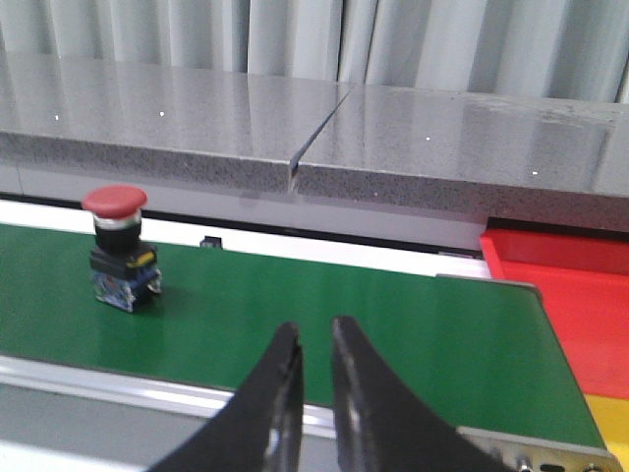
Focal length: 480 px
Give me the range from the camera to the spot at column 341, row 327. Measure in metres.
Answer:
The camera sees the spot at column 341, row 327 at a depth of 0.107m.
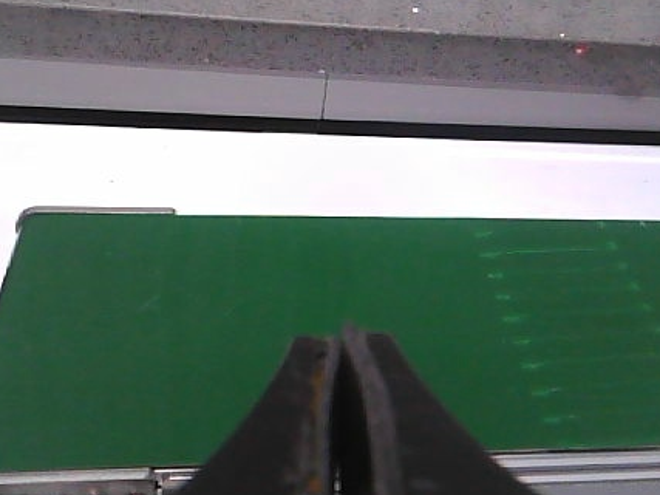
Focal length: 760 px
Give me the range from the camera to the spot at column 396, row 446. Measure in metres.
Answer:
The camera sees the spot at column 396, row 446 at a depth of 0.081m.
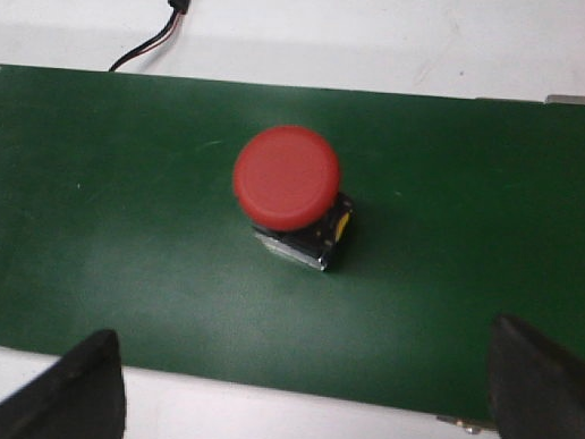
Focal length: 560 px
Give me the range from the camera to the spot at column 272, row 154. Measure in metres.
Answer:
The camera sees the spot at column 272, row 154 at a depth of 0.192m.
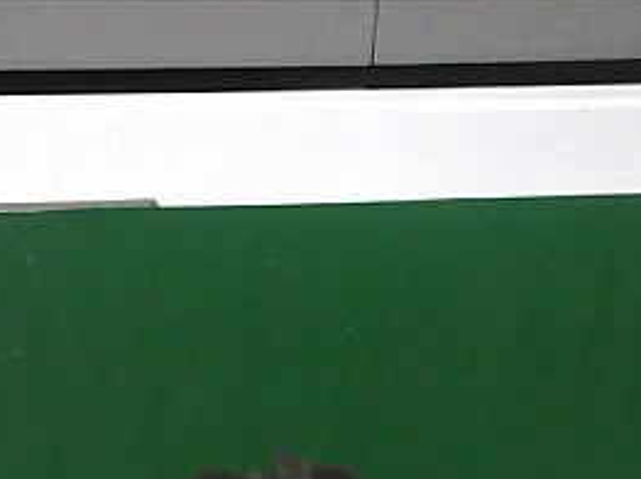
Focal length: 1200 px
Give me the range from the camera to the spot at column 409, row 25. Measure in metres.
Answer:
The camera sees the spot at column 409, row 25 at a depth of 0.594m.
